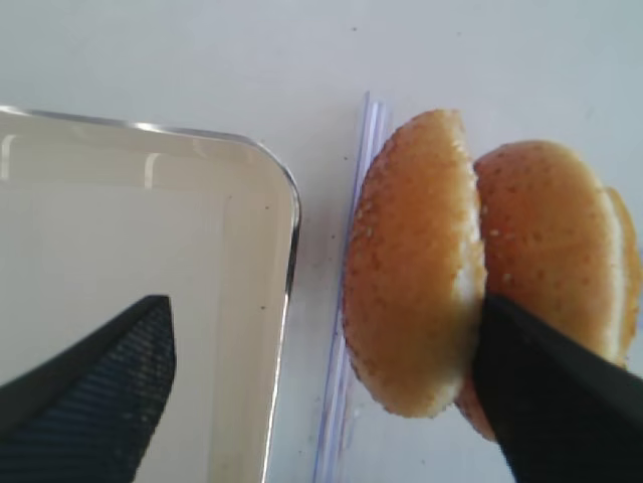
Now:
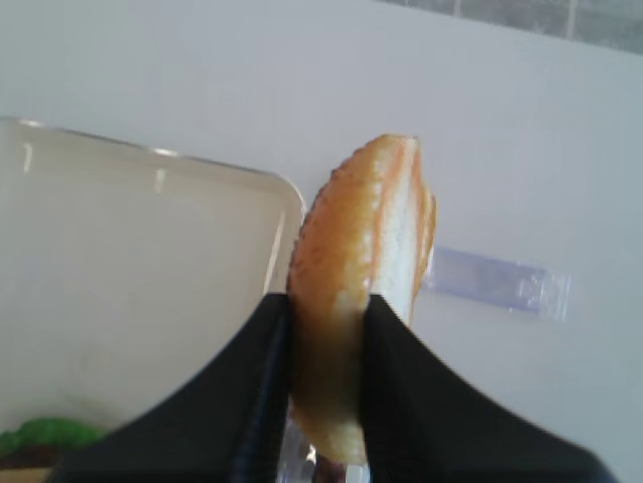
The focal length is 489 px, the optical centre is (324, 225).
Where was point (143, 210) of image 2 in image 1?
[19, 215]
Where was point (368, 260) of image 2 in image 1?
moved
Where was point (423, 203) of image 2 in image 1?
moved
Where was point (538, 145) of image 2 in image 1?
out of view
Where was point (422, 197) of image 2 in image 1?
moved
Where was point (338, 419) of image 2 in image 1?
moved
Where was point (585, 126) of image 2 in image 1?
out of view
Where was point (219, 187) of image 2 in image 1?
[143, 162]
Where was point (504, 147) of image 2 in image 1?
out of view
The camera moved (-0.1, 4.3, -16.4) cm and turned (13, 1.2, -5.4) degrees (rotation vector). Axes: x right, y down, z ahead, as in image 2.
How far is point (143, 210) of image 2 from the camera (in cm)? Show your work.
In image 1: (19, 215)
Lens distortion: small
Corrected for the turn = (19, 215) rotated by (-13, -1.2, 5.4) degrees = (-3, 297)
Shift in x = -3 - 143 = -146 px
Pixels from centre = -3 - 324 = -327 px
Depth = (focal length * move right - pixels from centre * move ahead) / shift = (489 * (-0.1) - (-327) * (-16.4)) / (-146) = (-48.9 - 5362.8) / (-146) = -5411.7 / (-146) = 37.1 cm
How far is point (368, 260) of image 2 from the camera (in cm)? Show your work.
In image 1: it moved, so can't triangulate
Depth ≈ 11.6 cm
